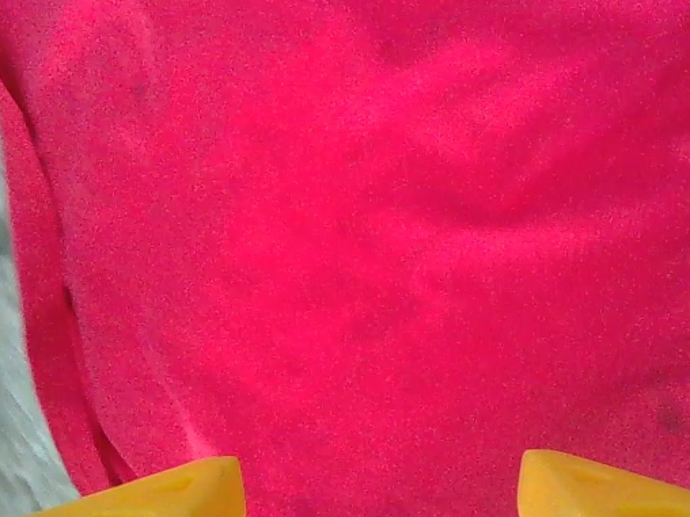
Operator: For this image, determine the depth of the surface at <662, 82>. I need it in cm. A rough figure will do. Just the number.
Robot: 17
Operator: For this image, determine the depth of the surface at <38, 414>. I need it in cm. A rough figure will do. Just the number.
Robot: 48
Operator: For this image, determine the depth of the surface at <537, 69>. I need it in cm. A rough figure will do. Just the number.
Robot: 19
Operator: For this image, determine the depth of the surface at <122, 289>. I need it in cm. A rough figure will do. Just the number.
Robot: 36
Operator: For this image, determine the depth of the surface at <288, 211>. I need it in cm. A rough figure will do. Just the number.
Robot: 27
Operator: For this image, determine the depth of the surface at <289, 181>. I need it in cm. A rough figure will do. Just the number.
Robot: 27
